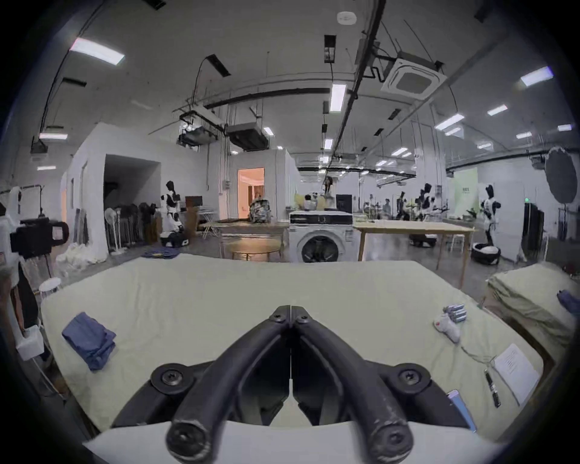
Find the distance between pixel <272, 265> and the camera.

around 1.04 metres

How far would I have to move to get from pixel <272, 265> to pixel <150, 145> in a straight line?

around 5.29 metres

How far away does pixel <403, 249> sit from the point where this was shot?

around 3.51 metres

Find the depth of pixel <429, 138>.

around 4.52 metres

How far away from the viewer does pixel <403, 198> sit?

around 5.64 metres

